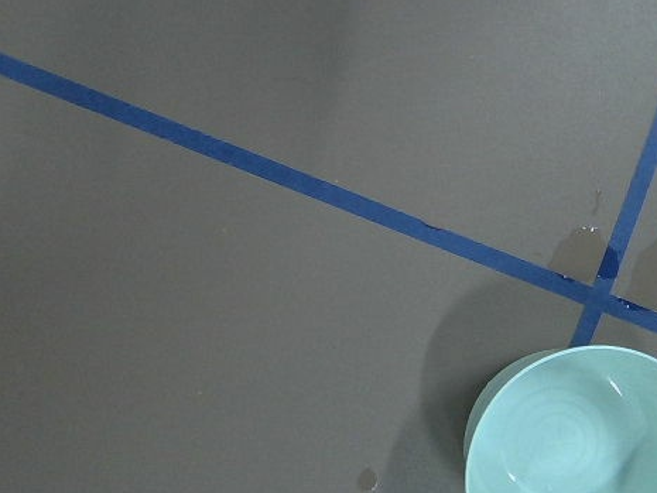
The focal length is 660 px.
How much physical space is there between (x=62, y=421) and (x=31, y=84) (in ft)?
0.549

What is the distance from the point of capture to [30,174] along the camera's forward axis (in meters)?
0.323

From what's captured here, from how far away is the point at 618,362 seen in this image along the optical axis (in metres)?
0.308

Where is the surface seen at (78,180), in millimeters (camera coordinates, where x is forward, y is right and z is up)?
(324, -123, 33)

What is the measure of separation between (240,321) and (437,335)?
0.328 feet

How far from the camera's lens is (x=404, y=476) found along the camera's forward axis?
338 mm

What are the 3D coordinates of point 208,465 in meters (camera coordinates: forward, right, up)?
(0.334, -0.061, -0.111)

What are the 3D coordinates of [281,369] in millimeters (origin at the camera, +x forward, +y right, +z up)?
(333, -24, -62)

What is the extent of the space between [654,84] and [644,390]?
0.155 metres

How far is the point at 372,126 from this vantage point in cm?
32.8

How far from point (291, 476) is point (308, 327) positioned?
0.077 meters

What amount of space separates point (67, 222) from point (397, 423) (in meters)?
0.194

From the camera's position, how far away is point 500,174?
33.2 centimetres

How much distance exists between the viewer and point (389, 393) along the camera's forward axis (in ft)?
1.101

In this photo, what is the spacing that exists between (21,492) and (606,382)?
29.9cm

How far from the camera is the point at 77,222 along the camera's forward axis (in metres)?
0.325

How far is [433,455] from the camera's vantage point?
338 mm

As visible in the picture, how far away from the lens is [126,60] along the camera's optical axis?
32.2 cm
